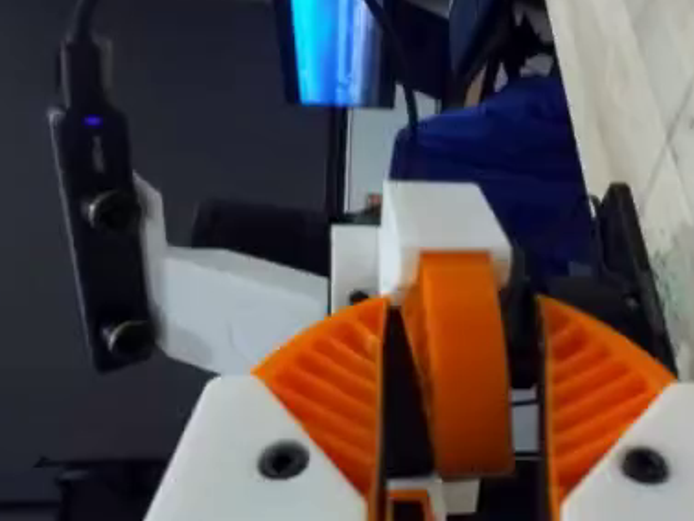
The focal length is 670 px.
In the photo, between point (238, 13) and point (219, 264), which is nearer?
point (219, 264)

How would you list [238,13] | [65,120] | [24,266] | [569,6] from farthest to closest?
1. [238,13]
2. [24,266]
3. [569,6]
4. [65,120]

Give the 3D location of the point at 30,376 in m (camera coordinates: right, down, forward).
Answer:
(-0.653, 0.244, 1.520)

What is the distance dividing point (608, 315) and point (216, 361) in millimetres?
224

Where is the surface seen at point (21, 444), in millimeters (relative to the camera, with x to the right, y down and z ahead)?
(-646, 372, 1459)

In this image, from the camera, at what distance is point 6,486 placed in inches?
56.07

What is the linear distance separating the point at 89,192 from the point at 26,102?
1.67m

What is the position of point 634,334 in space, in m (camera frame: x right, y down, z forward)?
(0.172, 0.044, 0.385)

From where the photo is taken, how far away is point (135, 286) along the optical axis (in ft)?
1.06

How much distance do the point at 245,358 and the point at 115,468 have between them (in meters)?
1.14

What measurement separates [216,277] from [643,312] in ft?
0.82

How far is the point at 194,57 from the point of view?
217.9 cm

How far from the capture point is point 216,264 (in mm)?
307

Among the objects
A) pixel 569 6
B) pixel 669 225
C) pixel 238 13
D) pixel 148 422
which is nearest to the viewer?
pixel 669 225

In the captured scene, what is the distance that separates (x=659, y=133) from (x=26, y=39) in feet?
5.96

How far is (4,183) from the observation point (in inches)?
66.99

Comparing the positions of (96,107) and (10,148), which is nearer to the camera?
(96,107)

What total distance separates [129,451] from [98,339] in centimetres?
122.6

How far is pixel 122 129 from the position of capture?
302 mm

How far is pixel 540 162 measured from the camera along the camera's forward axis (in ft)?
5.05

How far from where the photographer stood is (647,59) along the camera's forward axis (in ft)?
1.43

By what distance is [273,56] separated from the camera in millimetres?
2196

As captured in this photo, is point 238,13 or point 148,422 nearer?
point 148,422
